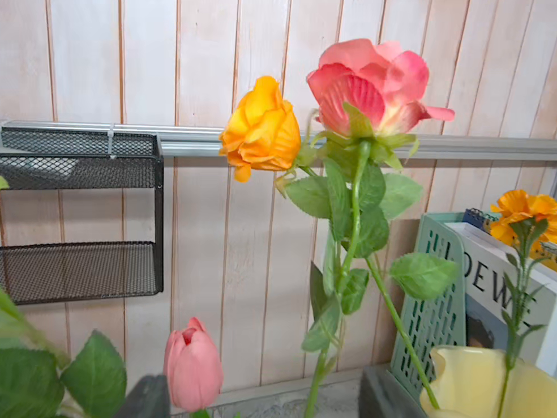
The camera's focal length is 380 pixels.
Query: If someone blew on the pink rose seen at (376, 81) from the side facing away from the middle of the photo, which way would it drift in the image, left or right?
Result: left
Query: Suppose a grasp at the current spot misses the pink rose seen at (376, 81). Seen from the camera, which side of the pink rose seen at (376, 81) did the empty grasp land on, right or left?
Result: left
